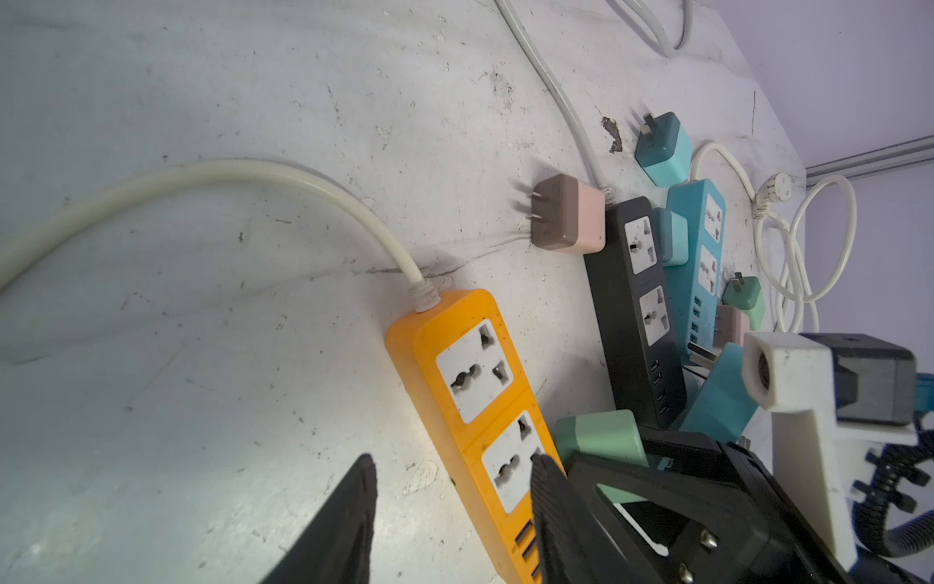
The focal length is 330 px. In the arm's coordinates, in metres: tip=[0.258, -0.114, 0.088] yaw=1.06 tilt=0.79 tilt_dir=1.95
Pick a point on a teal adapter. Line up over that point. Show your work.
Teal adapter: pixel (663, 147)
Where the gripper would land: (373, 418)
Offset right in the picture ~ 0.231 m
Offset up in the picture ~ 0.180 m
Picture right, in the arm's axes = (cos(yaw), sin(yaw)) = (cos(1.06), sin(1.06)) = (0.489, 0.872)
Picture up, in the arm's axes = (-sin(yaw), cos(yaw)) = (-0.872, 0.489)
Move = offset right * picture right + offset up * picture up = 0.231 * (0.489, 0.872) + 0.180 * (-0.872, 0.489) = (-0.044, 0.289) m
New position = tip + move = (0.258, -0.114) + (-0.044, 0.289) = (0.214, 0.175) m
Length of the move = sqrt((-0.044)**2 + 0.289**2) = 0.292 m
Lined up before the move (within 0.02 m)? 0.292 >= 0.02, so no
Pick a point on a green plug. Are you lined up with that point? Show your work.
Green plug: pixel (744, 290)
Where the gripper would land: (373, 418)
Offset right in the picture ~ 0.416 m
Offset up in the picture ~ 0.077 m
Picture right, in the arm's axes = (cos(yaw), sin(yaw)) = (cos(1.06), sin(1.06)) = (0.489, 0.872)
Picture up, in the arm's axes = (-sin(yaw), cos(yaw)) = (-0.872, 0.489)
Move = offset right * picture right + offset up * picture up = 0.416 * (0.489, 0.872) + 0.077 * (-0.872, 0.489) = (0.136, 0.400) m
New position = tip + move = (0.258, -0.114) + (0.136, 0.400) = (0.394, 0.286) m
Length of the move = sqrt(0.136**2 + 0.400**2) = 0.422 m
Lined up (within 0.02 m)? 0.422 >= 0.02, so no
